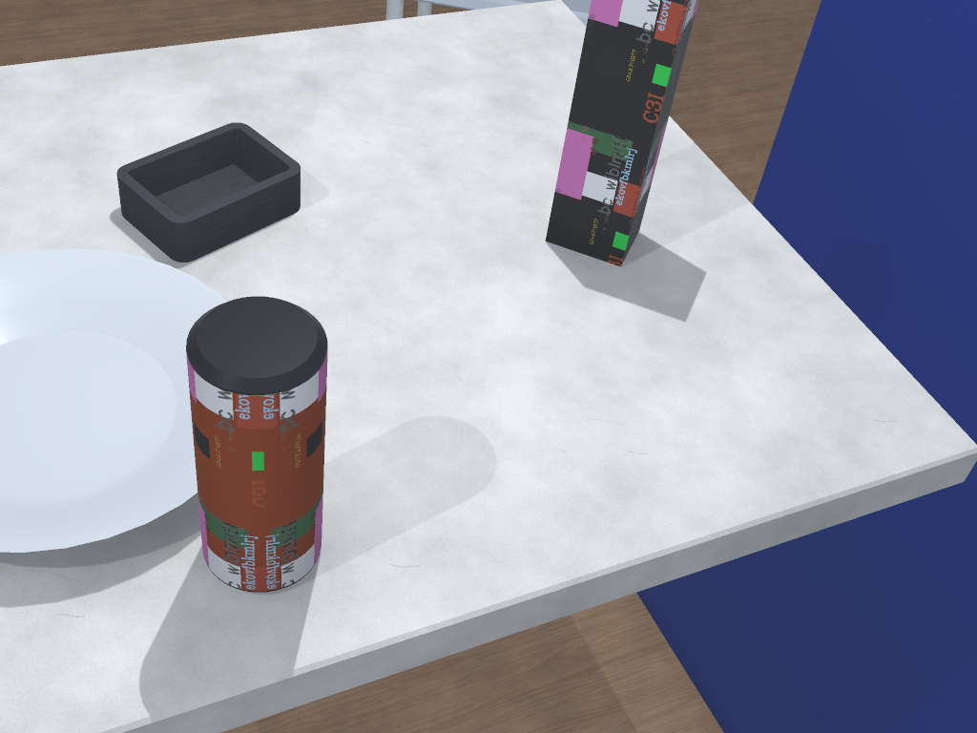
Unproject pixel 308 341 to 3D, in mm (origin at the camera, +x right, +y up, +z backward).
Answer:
(-68, 10, -456)

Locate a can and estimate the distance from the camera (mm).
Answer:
[259, 439], 457 mm

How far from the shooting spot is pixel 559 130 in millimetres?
822

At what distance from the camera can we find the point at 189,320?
0.627 metres

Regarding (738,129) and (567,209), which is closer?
(567,209)

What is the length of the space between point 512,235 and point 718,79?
2.165 metres

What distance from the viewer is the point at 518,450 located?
610mm

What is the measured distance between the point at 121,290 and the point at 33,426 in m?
0.094

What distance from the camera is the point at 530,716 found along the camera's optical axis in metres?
1.550

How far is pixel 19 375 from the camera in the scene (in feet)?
1.970

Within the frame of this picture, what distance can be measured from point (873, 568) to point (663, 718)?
47.0cm

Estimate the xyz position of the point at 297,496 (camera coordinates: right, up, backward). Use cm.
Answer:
(-7.8, -5.3, -49.1)

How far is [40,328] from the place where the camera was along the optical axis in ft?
2.047

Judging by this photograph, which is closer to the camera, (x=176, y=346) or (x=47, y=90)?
(x=176, y=346)

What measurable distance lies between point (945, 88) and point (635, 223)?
1.368 ft

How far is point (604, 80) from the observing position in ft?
2.126

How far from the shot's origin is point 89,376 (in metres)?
0.605

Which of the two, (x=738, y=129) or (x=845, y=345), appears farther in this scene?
(x=738, y=129)
